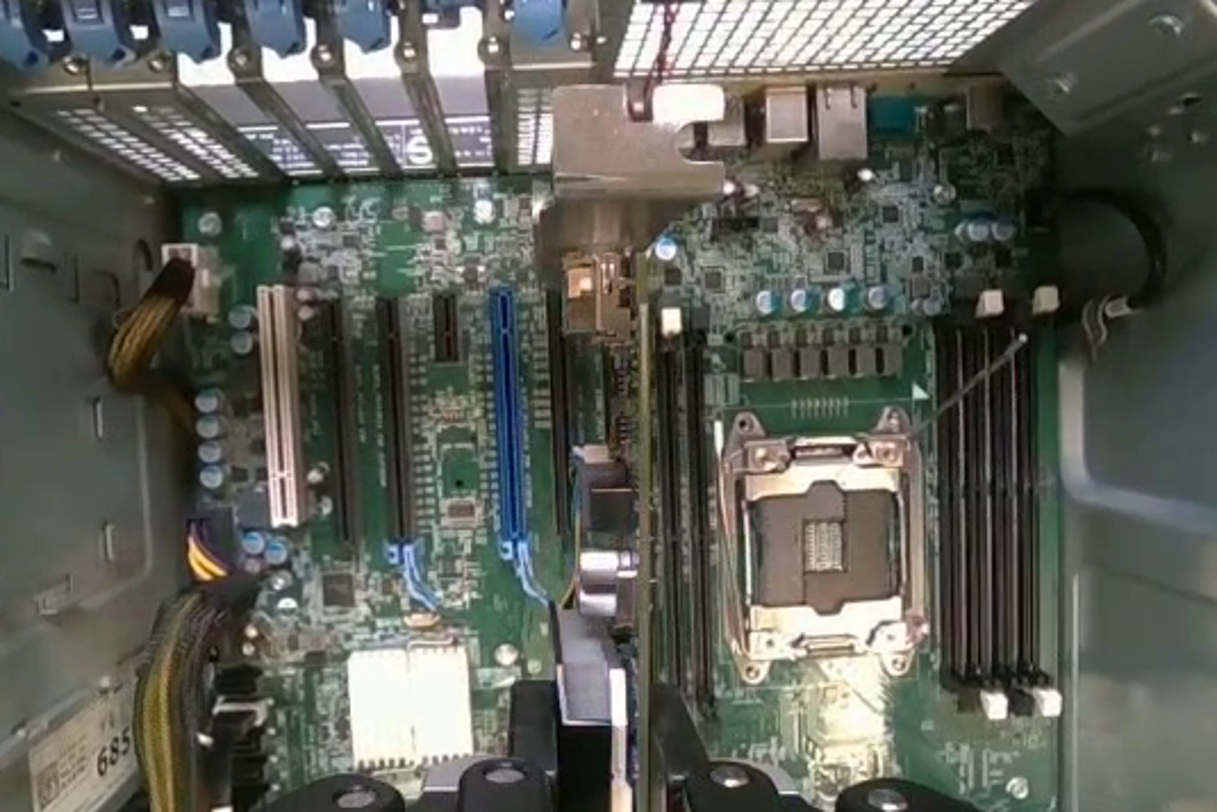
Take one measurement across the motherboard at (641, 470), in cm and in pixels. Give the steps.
Physical size ~ 31.8 cm
Opposite edges: (196, 479), (1054, 462)
Size in the image = sqrt((1054 - 196)**2 + (479 - 462)**2) = 858 px
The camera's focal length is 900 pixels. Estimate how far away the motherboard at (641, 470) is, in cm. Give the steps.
Distance from the camera = focal length * physical size / size in the image = 900 * 31.8 / 858 = 33.4 cm
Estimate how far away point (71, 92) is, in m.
0.217
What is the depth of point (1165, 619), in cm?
28.7
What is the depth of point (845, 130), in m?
0.298
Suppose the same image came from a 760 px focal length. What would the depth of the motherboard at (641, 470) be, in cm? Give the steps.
Distance from the camera = focal length * physical size / size in the image = 760 * 31.8 / 858 = 28.2 cm
